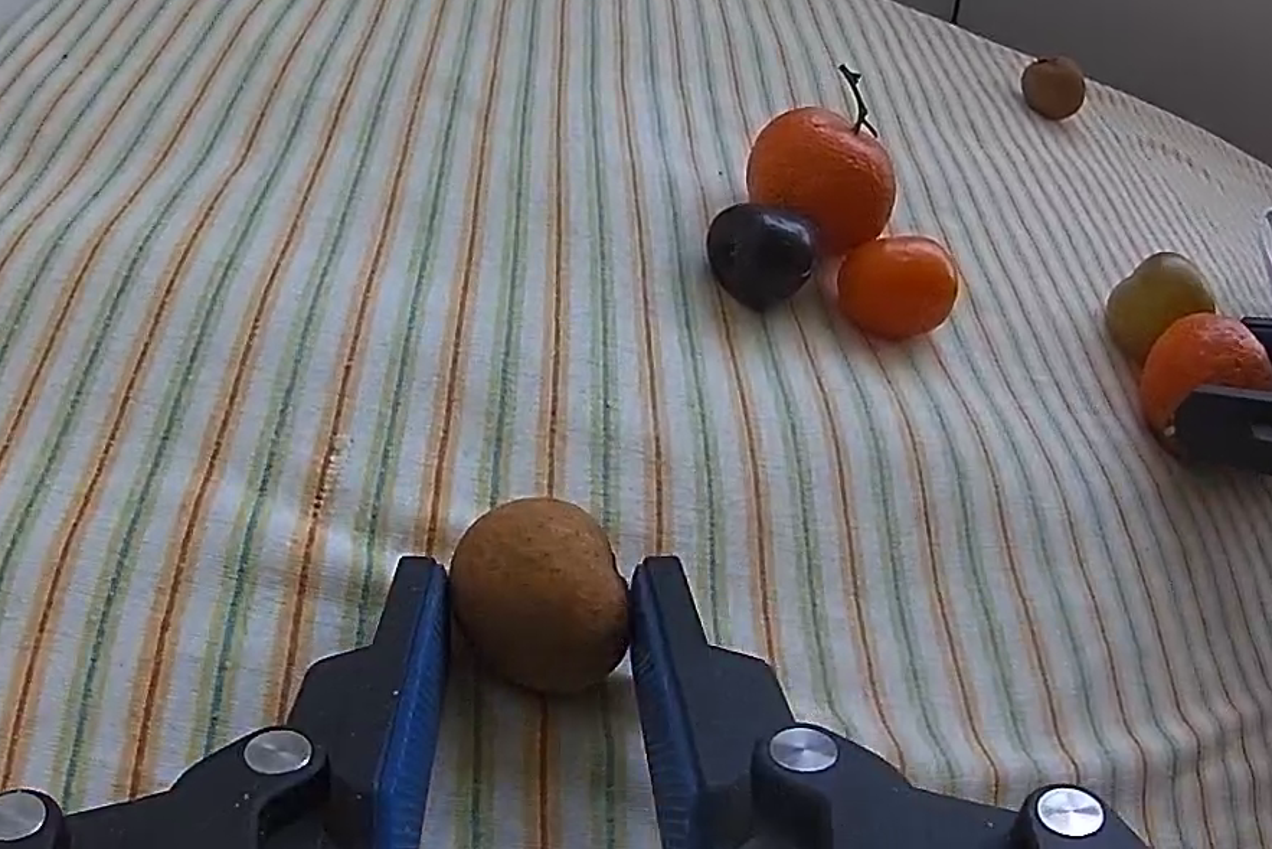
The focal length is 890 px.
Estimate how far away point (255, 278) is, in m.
0.161
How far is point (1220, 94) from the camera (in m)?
0.477
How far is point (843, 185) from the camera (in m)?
0.188
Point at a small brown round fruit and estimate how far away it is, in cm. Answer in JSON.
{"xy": [540, 614], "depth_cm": 11.0}
